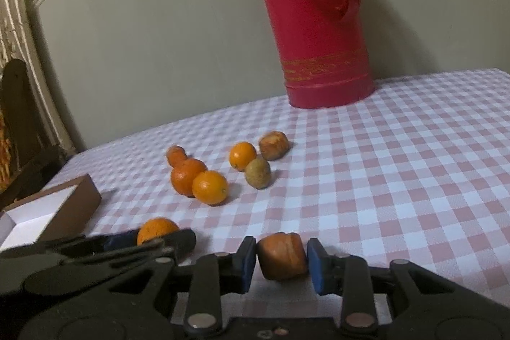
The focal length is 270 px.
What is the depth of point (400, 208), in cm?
18.6
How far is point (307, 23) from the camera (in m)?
0.331
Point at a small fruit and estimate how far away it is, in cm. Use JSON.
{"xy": [243, 152], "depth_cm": 28.3}
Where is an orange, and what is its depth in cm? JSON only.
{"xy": [209, 186], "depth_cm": 23.9}
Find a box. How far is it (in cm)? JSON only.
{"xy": [61, 211], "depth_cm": 24.3}
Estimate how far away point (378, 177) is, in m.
0.225
